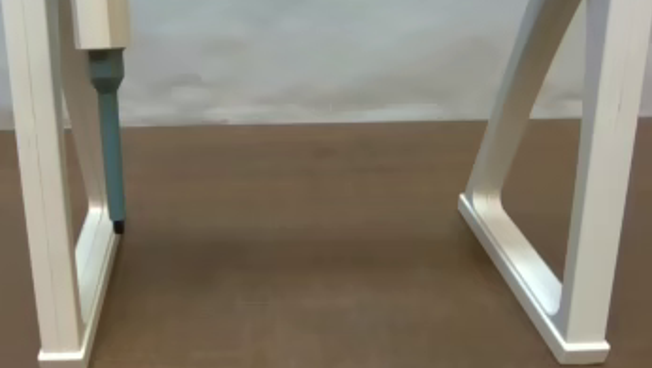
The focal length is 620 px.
Operator: Is the spot at (637,184) set back farther from the camera than the spot at (558,36)?
Robot: yes
Operator: If you measured straight from the spot at (25,72) to the spot at (558,36) with a ruler, what would you get? (Unit: centimetres)
Robot: The 3D distance between the spot at (25,72) and the spot at (558,36) comes to 32.3 centimeters.
Operator: Give the depth of the spot at (25,72) relative to the camera. (Unit: centimetres)
Robot: The distance between the lens and the spot at (25,72) is 27.9 centimeters.
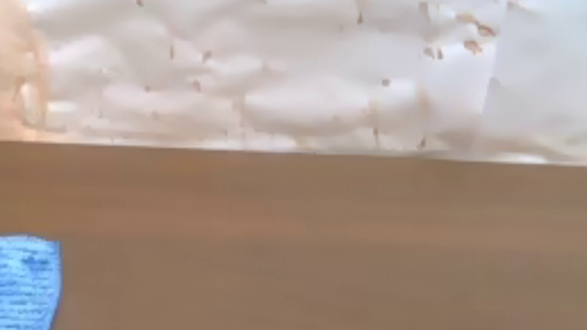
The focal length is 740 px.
Operator: Is the spot at (76,285) set back farther from the camera than the spot at (351,199)?
Robot: no
Operator: If you measured straight from the spot at (440,33) to the spot at (121,53) with a ruler, what would you get? (Unit: centimetres)
Robot: The 3D distance between the spot at (440,33) and the spot at (121,53) comes to 25.1 centimeters.
Operator: Give the depth of the spot at (14,5) relative to the camera. (Unit: centimetres)
Robot: The distance between the lens and the spot at (14,5) is 56.0 centimeters.
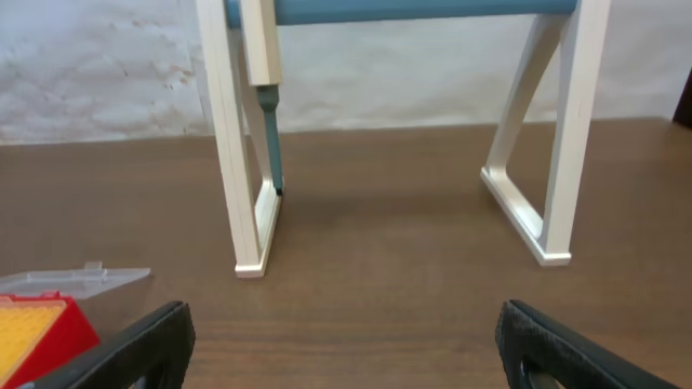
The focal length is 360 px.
Operator: Is the spot at (137,357) set back farther from the camera than the spot at (489,162)?
Robot: no
Operator: If you measured straight from the spot at (489,162) to the spot at (34,215) with a ruler, what would you get? (Unit: centimetres)
Robot: The 3D distance between the spot at (489,162) and the spot at (34,215) comes to 57.3 centimeters.
Operator: Give the depth of the spot at (231,176) relative to the camera. (Unit: centimetres)
Robot: The distance between the lens and the spot at (231,176) is 30.4 centimeters.
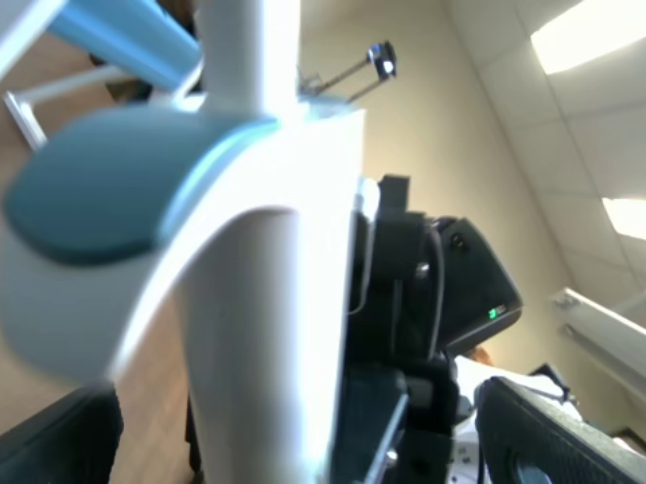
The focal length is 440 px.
Operator: Is the spot at (121,256) set back farther from the camera than the spot at (185,397)?
Robot: no
Operator: If you measured straight from the spot at (121,256) to the spot at (619,351) with a ruler, what would you get? (Unit: centimetres)
Robot: The 3D distance between the spot at (121,256) and the spot at (619,351) comes to 365.7 centimeters.
Operator: Give the depth of the spot at (619,351) relative to the camera. (Unit: centimetres)
Robot: The distance between the lens and the spot at (619,351) is 303.4 centimeters.
